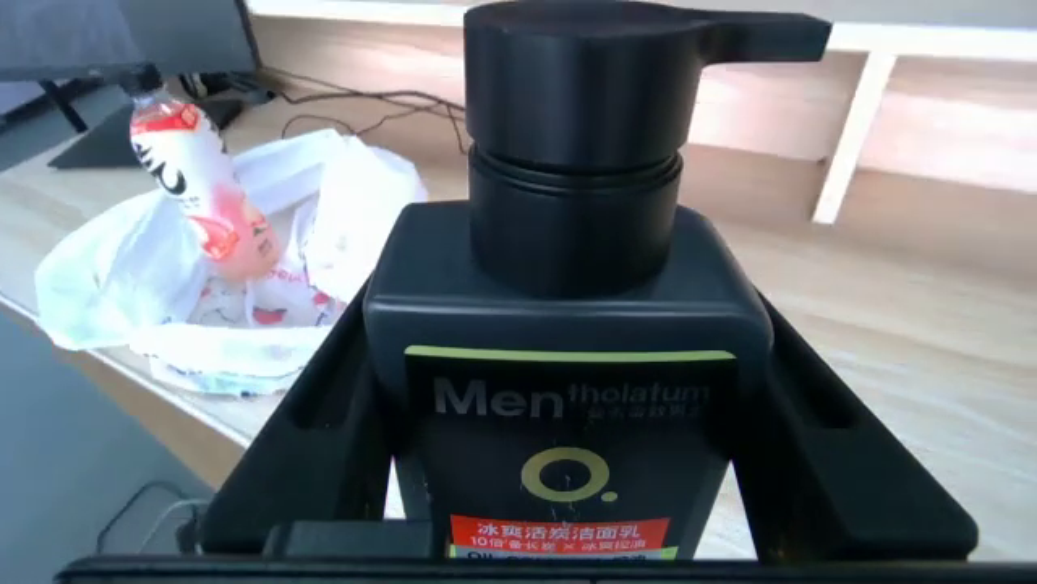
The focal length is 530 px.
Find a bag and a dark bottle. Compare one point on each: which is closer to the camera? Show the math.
Bag: at (132, 291), depth ≈ 48.4 cm
Dark bottle: at (571, 338), depth ≈ 8.3 cm
Depths: 8.3 < 48.4
Closer: dark bottle
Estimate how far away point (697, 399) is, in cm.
8.9
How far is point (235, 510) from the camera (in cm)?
6.8
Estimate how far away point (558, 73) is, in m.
0.066
